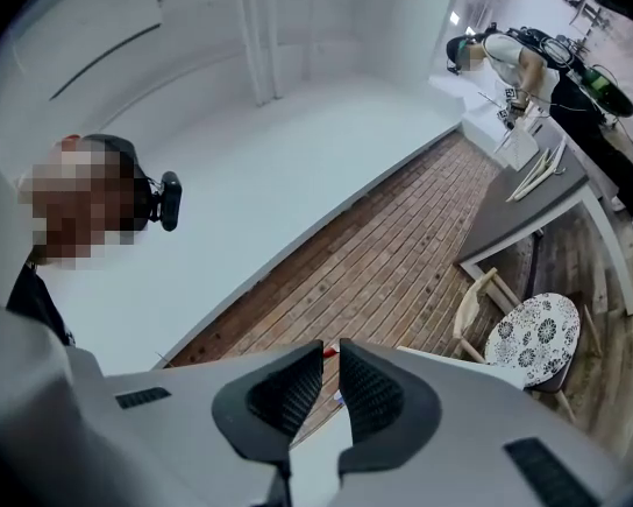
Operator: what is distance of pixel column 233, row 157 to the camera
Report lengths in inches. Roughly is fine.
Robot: ~45 inches.
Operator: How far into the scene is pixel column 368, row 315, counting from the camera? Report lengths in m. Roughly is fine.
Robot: ~0.85 meters.
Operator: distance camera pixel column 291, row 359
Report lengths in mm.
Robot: ~76 millimeters.
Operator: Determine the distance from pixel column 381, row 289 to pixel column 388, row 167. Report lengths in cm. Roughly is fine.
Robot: ~82 centimeters.
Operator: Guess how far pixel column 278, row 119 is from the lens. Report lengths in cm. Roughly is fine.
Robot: ~135 centimeters.
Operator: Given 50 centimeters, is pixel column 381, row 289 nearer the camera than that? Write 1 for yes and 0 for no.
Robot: 0
